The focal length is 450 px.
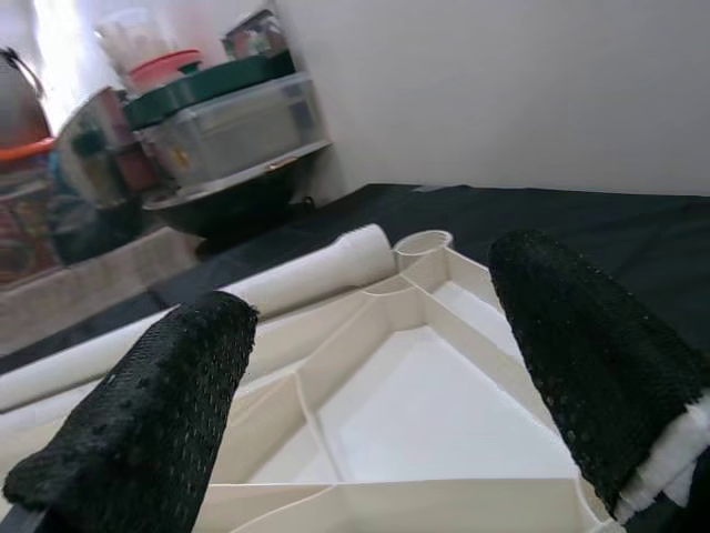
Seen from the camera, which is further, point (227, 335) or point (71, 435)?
point (227, 335)

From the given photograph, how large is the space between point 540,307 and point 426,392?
23.0cm

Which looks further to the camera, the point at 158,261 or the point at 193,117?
the point at 158,261

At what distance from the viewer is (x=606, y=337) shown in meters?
0.065

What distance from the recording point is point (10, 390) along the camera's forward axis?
0.375 metres

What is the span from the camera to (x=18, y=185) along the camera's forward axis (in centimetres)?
100.2

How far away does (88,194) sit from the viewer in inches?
42.48

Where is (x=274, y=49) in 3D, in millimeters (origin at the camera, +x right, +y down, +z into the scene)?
(-191, -451, 943)

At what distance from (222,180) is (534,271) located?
2.748 ft

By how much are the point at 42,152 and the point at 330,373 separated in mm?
1049

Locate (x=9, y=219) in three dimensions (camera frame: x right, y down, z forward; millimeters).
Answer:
(-797, -103, 1000)

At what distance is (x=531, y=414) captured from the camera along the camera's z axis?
24.6cm

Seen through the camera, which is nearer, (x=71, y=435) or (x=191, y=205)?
(x=71, y=435)

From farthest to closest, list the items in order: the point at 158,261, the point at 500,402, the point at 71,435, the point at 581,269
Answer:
the point at 158,261 → the point at 500,402 → the point at 581,269 → the point at 71,435

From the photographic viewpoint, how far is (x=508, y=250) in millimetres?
93

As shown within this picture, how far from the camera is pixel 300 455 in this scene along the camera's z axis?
0.271 m

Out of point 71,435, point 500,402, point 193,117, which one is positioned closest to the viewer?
point 71,435

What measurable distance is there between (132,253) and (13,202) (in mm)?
263

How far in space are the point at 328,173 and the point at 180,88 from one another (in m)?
0.341

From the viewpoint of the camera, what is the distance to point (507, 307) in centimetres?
9.4

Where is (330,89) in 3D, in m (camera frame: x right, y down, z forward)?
(-0.069, -0.341, 0.876)

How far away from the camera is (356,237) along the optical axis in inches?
15.72

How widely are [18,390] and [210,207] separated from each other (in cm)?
53.8
